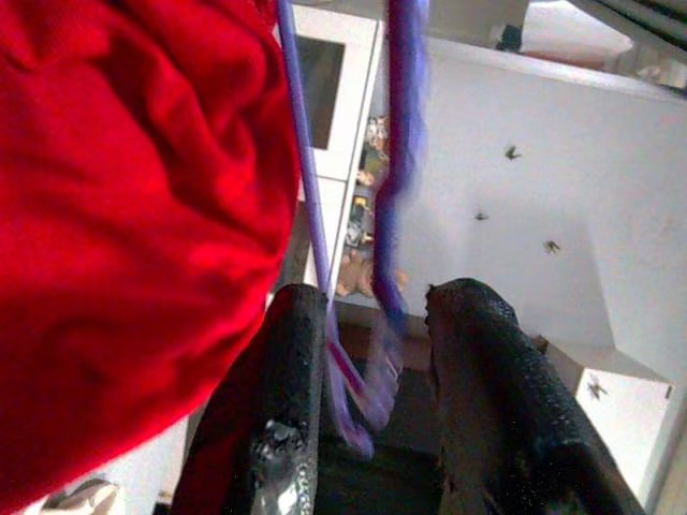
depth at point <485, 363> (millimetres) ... 70
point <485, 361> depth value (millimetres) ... 70
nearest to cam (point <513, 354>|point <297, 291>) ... point <513, 354>
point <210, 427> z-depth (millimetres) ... 63
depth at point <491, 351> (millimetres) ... 71
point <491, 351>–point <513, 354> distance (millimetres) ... 4
